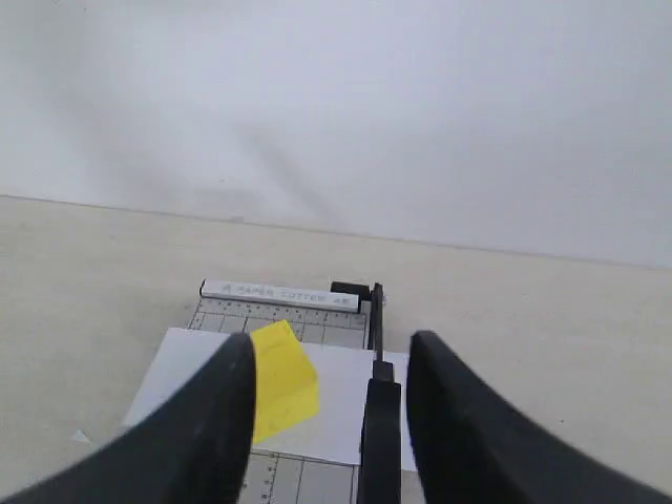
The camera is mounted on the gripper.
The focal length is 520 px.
camera to the spot at pixel (124, 360) distance pls
A: 51.9cm
B: 103.9cm
A
camera to the spot at pixel (665, 169) distance pls
A: 107.3cm
B: 52.3cm
B
camera to the spot at pixel (59, 174) distance pls
A: 147.6cm
B: 44.5cm
C: 66.3cm
D: 98.9cm
C
camera to the spot at pixel (581, 190) distance pls
A: 374.0cm
B: 105.1cm
C: 198.2cm
D: 55.7cm
D
